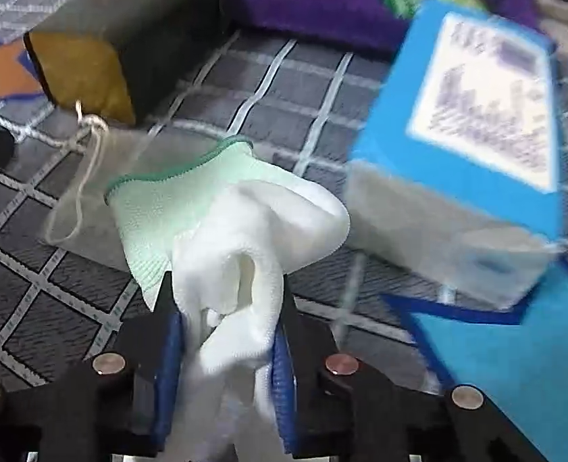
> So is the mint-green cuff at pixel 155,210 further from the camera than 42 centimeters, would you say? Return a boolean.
False
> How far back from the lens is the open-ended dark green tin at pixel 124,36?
18.3 centimeters
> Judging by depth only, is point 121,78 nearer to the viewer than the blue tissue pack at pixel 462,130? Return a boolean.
False
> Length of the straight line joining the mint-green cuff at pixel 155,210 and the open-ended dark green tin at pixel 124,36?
9.4 centimeters
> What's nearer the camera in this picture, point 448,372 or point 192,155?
Point 448,372
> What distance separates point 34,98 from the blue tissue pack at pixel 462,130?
26.3 centimeters
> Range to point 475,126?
15.1 centimeters
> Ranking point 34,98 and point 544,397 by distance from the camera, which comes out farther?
Point 34,98
